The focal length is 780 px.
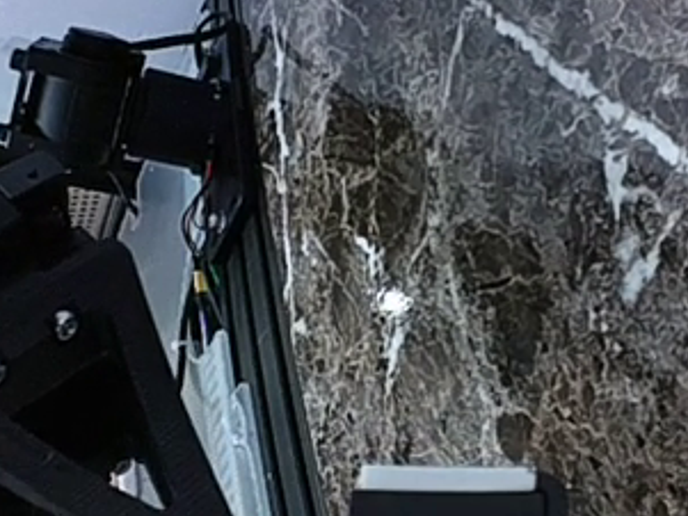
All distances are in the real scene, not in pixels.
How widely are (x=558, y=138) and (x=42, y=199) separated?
148 mm

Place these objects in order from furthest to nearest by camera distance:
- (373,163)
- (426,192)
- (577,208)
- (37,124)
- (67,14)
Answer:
1. (67,14)
2. (37,124)
3. (373,163)
4. (426,192)
5. (577,208)

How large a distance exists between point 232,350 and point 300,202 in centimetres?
11.6

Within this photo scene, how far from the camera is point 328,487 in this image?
0.335 m

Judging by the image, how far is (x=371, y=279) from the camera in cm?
32.5

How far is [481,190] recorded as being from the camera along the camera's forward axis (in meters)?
0.262

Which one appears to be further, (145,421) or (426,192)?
(426,192)

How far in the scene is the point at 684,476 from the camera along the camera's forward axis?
0.169 m

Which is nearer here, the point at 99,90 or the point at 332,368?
the point at 332,368

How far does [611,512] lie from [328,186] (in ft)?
0.749

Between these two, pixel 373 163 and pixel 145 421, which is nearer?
pixel 145 421

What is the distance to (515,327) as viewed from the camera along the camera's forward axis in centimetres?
23.5

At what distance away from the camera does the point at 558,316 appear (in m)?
0.218

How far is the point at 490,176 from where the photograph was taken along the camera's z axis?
0.846ft

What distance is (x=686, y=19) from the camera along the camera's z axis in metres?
0.185

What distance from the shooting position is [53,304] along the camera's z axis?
172 millimetres

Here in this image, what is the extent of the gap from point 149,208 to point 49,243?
0.573 metres

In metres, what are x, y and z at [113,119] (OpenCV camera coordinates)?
(-0.149, -0.086, 0.484)

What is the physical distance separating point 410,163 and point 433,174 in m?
0.020

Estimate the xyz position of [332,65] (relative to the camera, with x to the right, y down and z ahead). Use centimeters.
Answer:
(-0.7, -9.9, 39.8)

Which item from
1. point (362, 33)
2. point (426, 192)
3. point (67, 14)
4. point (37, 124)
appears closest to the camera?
point (426, 192)

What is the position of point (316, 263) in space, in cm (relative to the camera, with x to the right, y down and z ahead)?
(-1.3, 0.3, 37.4)

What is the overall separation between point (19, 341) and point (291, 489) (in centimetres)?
22.8
